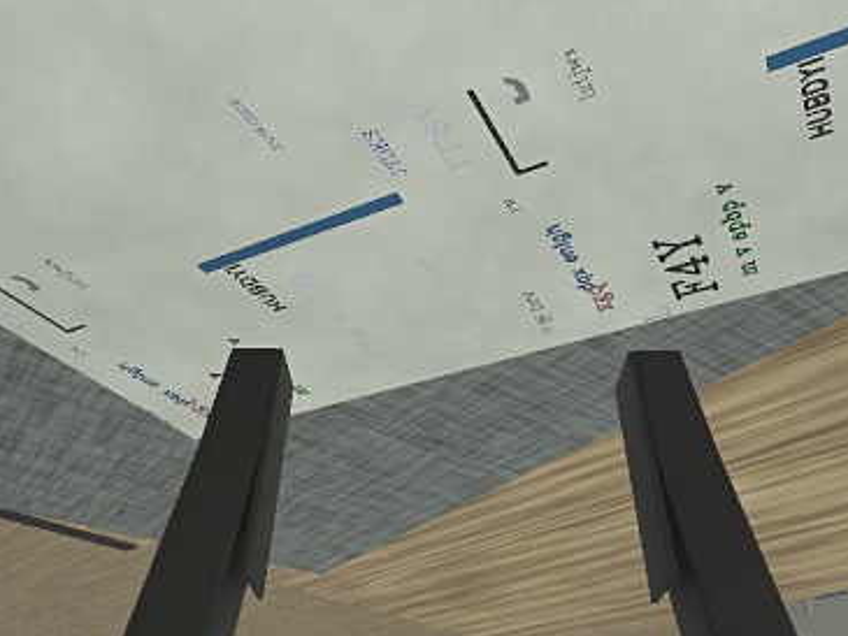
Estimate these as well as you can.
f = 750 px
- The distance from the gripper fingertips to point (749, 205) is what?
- My estimate: 13.0 cm.
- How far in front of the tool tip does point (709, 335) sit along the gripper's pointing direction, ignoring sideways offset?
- 8.5 cm ahead.
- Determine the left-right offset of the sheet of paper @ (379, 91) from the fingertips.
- Roughly 1.7 cm left for the sheet of paper.
